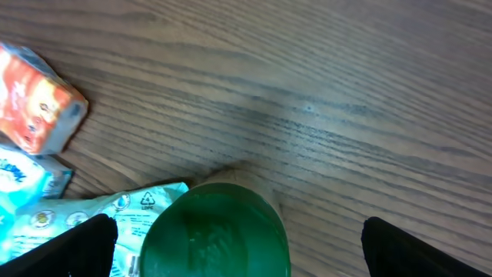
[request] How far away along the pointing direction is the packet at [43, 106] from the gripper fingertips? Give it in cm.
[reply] 8.7 centimetres
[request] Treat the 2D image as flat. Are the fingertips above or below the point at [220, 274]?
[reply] above
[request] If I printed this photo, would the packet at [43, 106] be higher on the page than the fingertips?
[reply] yes
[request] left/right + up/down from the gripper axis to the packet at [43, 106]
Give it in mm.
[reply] left 136 millimetres, up 21 millimetres
